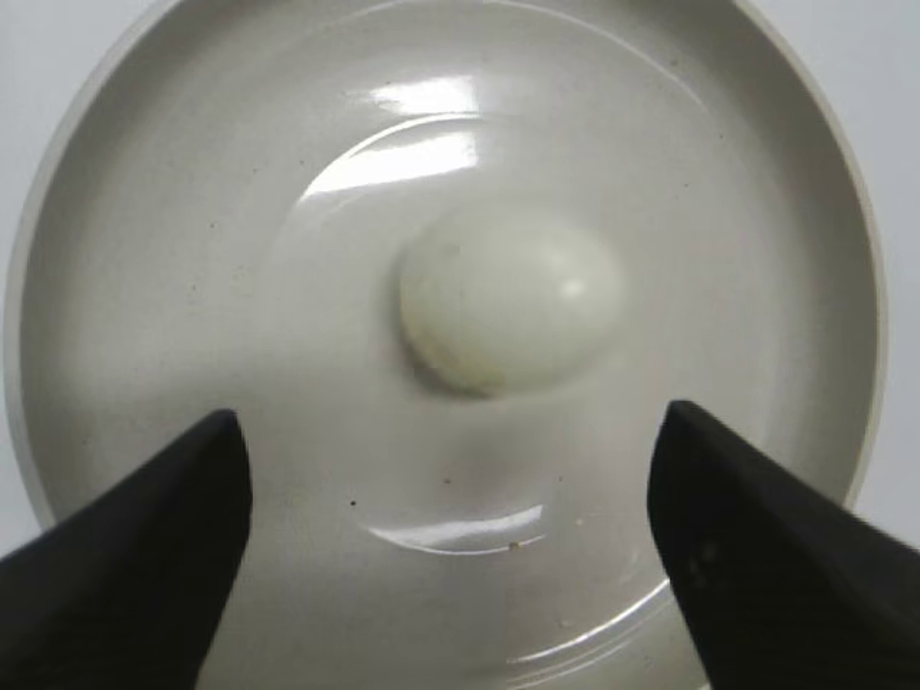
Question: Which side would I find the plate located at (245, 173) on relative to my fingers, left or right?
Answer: left

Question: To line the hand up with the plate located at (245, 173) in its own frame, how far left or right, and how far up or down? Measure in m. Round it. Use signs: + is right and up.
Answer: -0.05, 0.03

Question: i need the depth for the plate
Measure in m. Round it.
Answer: 0.18

